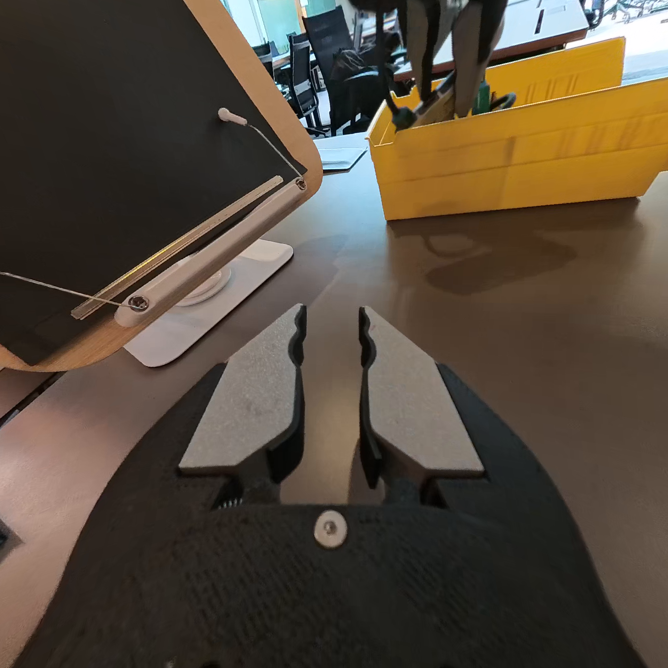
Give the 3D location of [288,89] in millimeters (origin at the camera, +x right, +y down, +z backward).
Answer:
(-556, -2970, -3405)

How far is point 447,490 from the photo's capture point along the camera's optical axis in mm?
59

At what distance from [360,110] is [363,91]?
161mm

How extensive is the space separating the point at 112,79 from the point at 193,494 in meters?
0.31

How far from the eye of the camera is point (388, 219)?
0.37m

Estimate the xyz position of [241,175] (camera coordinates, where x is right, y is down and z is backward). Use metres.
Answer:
(-0.088, -0.151, -0.266)

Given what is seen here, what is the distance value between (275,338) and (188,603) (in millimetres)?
75

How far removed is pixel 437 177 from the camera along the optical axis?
314mm

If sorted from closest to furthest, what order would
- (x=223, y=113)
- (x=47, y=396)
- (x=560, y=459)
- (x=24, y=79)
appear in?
(x=560, y=459) < (x=24, y=79) < (x=223, y=113) < (x=47, y=396)

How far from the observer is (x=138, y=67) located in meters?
0.23

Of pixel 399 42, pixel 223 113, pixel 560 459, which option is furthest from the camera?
pixel 399 42

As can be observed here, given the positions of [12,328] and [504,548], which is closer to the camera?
[504,548]

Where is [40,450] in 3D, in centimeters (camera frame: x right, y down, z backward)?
(-26.1, 10.3, -24.9)

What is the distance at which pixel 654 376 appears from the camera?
174mm

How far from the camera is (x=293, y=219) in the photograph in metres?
0.45

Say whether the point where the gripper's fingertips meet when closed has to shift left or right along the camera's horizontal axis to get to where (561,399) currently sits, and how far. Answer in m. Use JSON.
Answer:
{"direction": "right", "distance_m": 0.144}

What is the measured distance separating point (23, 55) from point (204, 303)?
0.22 m

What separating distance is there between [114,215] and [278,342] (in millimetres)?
193

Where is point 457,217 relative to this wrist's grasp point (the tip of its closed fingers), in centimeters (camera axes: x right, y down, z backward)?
(15.2, -12.9, -19.3)

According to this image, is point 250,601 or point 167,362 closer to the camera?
point 250,601

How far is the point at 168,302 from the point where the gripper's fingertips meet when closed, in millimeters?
141

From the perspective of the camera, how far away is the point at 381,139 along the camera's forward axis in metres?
0.36

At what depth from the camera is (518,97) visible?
0.39 m

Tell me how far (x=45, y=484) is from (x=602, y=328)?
44.4 cm

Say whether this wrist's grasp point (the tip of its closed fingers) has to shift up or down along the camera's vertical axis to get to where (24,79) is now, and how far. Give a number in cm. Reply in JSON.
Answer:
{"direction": "up", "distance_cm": 15.3}

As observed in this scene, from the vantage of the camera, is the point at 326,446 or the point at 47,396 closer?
the point at 326,446

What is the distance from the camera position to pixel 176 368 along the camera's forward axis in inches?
10.97
